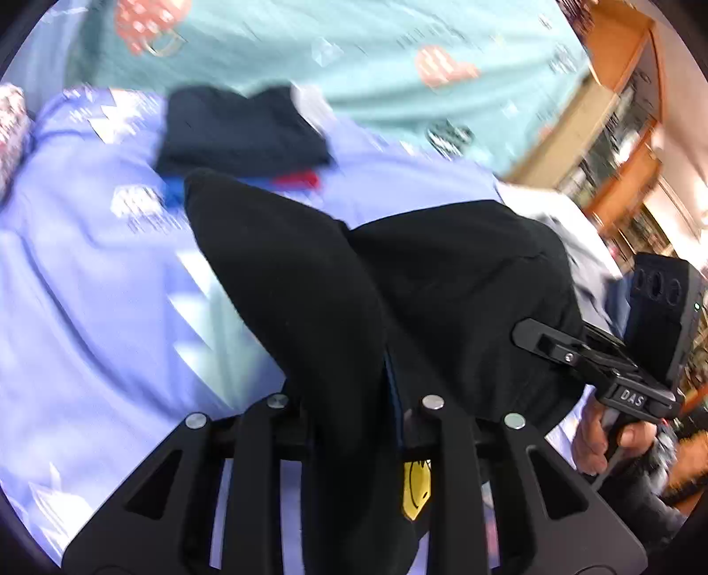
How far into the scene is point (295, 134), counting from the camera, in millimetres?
275 millimetres.

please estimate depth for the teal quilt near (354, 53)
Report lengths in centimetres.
36.7 centimetres.

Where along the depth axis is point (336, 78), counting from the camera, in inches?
15.8 inches.

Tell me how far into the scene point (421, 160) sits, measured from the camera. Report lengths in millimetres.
529 millimetres.

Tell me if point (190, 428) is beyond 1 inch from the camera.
Yes.

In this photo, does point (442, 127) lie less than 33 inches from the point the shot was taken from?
Yes.

